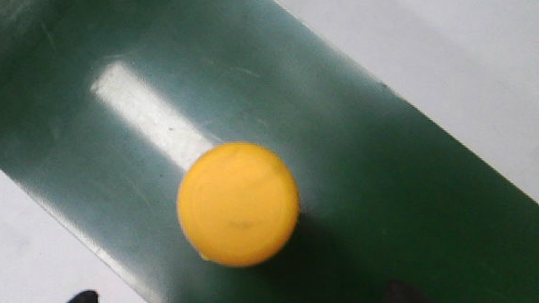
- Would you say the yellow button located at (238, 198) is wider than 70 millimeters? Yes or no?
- No.
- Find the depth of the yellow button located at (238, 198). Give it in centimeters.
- 12.7 centimeters or so.
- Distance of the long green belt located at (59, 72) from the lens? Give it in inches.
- Approximately 8.8 inches.
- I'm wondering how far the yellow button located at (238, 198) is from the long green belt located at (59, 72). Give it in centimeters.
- roughly 14.4 centimeters
